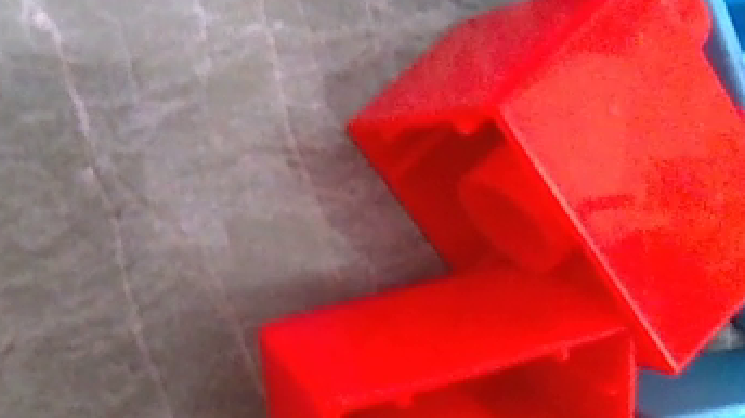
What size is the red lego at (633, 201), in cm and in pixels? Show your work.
Actual size ≈ 4.0 cm
Edge pixels: (481, 17), (730, 317)
Size in pixels = √((730 - 481)² + (317 - 17)²) = 390 px
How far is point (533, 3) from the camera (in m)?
0.087
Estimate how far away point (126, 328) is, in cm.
9.4
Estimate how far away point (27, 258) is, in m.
0.090
